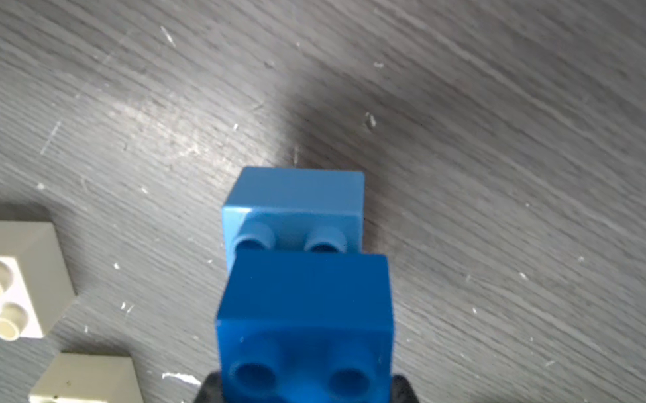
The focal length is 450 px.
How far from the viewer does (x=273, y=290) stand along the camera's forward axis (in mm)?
81

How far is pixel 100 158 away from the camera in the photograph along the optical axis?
0.141 metres

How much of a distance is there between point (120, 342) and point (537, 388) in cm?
15.4

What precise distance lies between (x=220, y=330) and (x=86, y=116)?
0.090 m

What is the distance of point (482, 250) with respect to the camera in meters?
0.140

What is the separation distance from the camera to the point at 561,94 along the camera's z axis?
11.4 cm

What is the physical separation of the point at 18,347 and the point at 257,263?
15.6 centimetres

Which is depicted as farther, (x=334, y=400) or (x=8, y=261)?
(x=8, y=261)

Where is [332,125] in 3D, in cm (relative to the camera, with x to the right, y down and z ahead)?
(0.3, -2.1, 12.6)

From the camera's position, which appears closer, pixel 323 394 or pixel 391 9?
pixel 323 394

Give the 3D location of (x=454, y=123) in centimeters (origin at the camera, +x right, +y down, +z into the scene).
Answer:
(3.6, -2.1, 12.1)

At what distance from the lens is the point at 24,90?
13.3 cm

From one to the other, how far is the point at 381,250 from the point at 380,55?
5.9 cm

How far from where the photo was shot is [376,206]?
0.449 ft

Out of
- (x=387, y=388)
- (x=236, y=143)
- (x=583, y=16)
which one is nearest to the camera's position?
(x=387, y=388)

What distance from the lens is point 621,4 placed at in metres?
0.102

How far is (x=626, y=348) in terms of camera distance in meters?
0.151

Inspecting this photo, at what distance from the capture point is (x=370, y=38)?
113 millimetres

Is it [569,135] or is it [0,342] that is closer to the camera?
[569,135]

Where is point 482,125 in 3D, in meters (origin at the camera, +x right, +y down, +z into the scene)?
(0.044, -0.020, 0.121)

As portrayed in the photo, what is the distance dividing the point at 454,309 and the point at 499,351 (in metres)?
0.023

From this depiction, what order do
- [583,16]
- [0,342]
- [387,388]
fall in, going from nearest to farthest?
1. [387,388]
2. [583,16]
3. [0,342]
